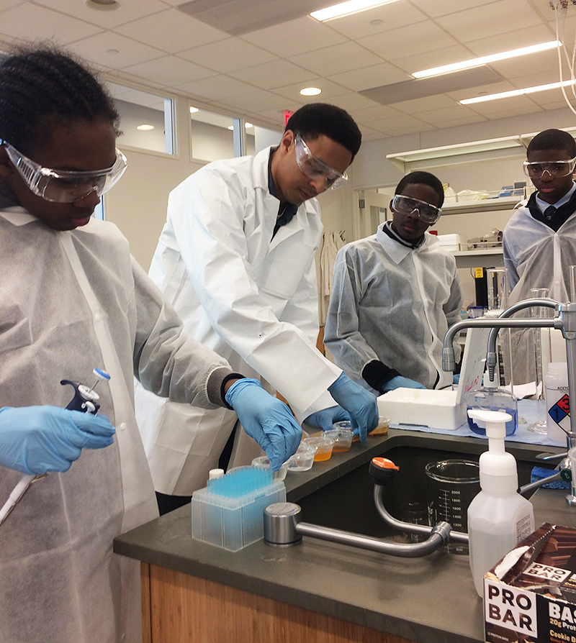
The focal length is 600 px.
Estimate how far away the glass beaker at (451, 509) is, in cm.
121.9
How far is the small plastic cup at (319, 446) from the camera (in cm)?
126.1
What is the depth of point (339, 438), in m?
1.322
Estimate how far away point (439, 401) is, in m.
1.565
